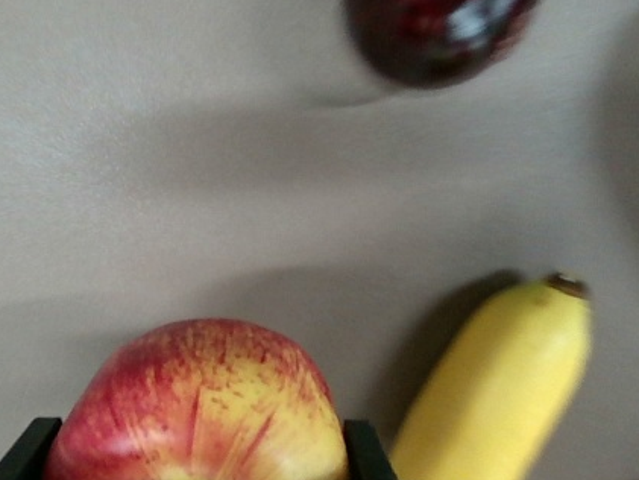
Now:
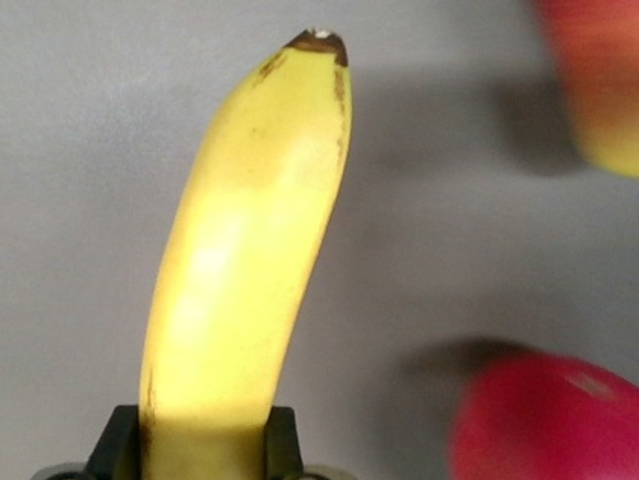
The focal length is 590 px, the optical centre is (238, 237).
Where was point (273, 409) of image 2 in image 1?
on the gripper
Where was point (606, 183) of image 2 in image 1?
out of view
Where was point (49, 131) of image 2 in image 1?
[178, 308]
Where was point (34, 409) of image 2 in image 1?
out of view
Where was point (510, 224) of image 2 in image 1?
out of view
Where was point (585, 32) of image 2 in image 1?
out of view
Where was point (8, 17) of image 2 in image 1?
[130, 186]
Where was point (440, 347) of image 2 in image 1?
out of view
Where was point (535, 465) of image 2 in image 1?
out of view
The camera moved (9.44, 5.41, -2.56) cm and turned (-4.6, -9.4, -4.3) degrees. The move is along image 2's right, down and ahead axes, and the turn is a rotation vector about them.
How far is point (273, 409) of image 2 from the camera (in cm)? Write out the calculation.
In image 1: it moves with the camera, so can't triangulate
Depth ≈ 15.9 cm
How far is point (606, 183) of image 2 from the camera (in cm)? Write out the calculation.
In image 1: out of view, so can't triangulate
Depth ≈ 22.2 cm
